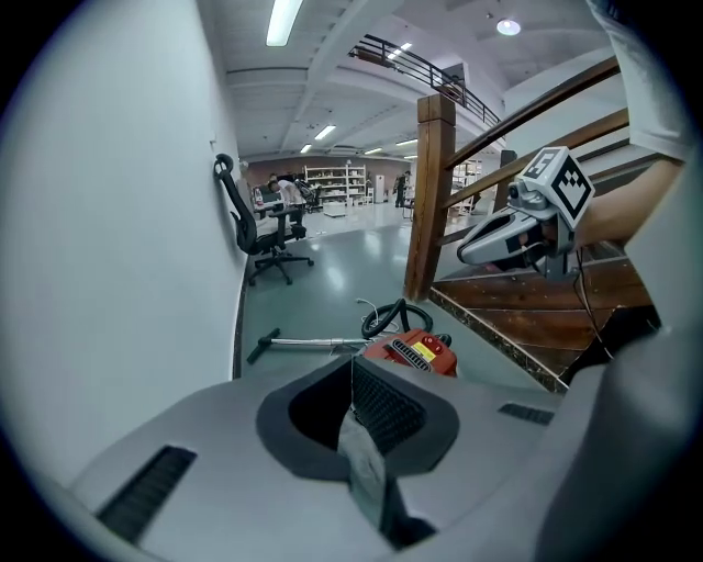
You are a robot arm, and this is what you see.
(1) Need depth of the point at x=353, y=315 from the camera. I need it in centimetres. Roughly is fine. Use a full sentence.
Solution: The depth at the point at x=353, y=315 is 111 cm.
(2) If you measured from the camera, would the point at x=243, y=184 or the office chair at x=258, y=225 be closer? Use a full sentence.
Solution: Checking the point at x=243, y=184 against the office chair at x=258, y=225, the one with less depth is the office chair at x=258, y=225.
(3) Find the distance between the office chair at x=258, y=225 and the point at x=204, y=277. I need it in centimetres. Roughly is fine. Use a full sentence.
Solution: The distance separating the office chair at x=258, y=225 and the point at x=204, y=277 is roughly 76 cm.
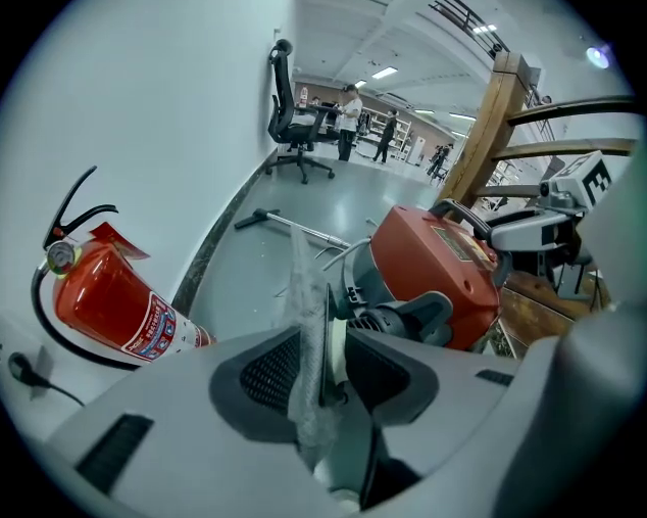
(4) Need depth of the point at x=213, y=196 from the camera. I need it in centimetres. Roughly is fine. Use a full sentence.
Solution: The depth at the point at x=213, y=196 is 54 cm.
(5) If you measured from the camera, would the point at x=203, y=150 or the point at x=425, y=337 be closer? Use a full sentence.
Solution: Checking the point at x=203, y=150 against the point at x=425, y=337, the one with less depth is the point at x=425, y=337.
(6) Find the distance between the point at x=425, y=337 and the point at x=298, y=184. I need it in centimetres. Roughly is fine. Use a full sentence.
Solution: The distance separating the point at x=425, y=337 and the point at x=298, y=184 is roughly 135 cm.
